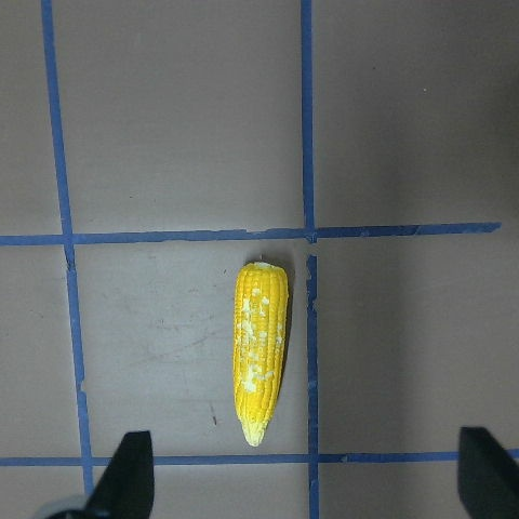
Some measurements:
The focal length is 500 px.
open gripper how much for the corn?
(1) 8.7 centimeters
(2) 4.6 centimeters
2
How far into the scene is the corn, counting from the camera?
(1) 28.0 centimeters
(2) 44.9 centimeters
2
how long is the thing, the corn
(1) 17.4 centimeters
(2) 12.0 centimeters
1
